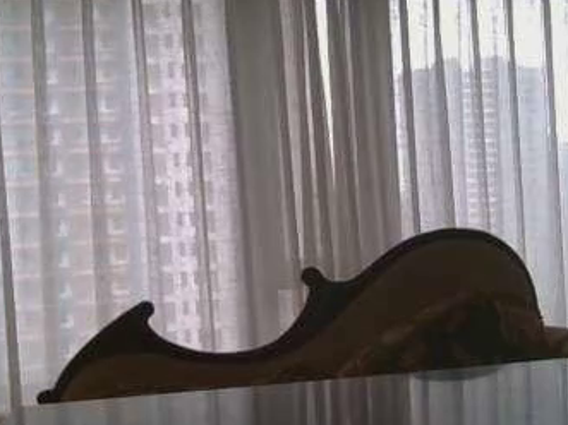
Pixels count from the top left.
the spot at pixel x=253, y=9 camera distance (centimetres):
288.7
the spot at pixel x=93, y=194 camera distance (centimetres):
268.7
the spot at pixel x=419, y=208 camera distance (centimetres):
295.0
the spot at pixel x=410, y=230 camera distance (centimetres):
288.7
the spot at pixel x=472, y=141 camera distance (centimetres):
302.7
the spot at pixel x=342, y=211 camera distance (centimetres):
287.9
